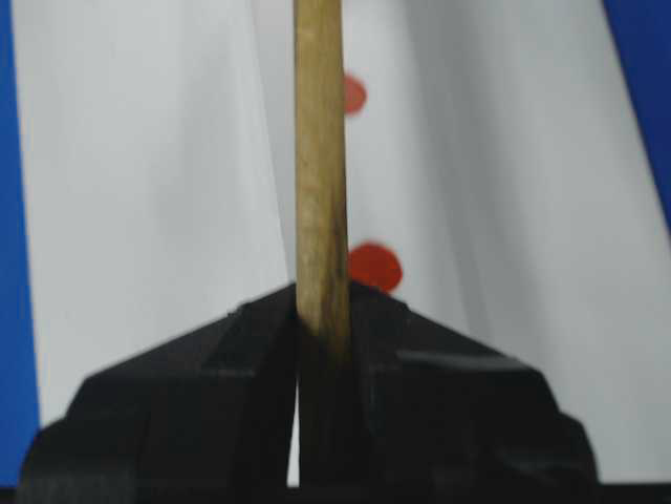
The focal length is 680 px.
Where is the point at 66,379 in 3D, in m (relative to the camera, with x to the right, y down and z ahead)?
(-0.089, 0.039, 0.228)

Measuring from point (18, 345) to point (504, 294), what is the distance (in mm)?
171

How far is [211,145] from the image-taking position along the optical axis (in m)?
0.252

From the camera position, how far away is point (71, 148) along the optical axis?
24.8 centimetres

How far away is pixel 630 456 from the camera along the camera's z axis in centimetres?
23.5

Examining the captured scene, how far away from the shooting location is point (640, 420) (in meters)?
0.238

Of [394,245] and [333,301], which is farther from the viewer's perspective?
[394,245]

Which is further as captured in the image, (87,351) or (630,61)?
(630,61)

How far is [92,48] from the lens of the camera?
0.259 meters

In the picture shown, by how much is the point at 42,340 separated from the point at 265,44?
5.11 inches

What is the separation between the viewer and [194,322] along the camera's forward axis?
0.235m

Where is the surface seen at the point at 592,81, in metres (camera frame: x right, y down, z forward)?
(0.104, -0.072, 0.272)

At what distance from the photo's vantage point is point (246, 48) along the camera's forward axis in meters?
0.248

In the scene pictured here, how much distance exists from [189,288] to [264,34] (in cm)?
9.6

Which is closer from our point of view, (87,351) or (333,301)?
(333,301)

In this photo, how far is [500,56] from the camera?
0.888ft

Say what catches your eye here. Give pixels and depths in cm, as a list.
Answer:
- handle [320, 159]: 13.8 cm

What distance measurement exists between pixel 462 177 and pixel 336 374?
0.146 meters
